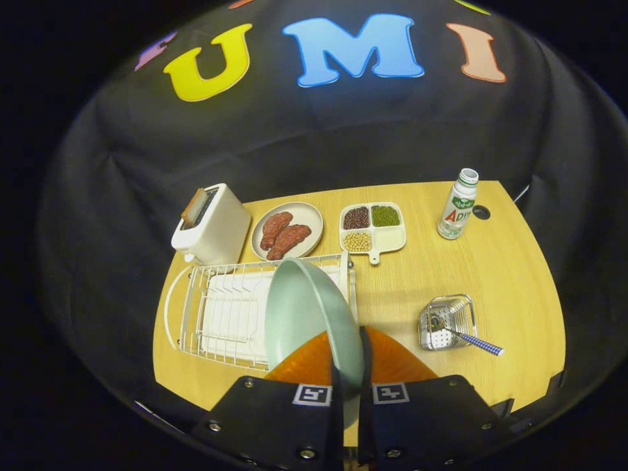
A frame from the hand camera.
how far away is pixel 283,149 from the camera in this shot Around 62.0 centimetres.
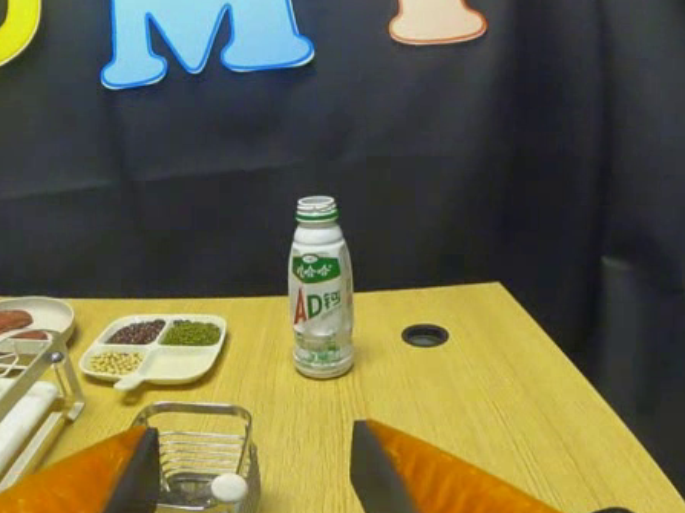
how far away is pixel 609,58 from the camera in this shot Around 69.8 centimetres.
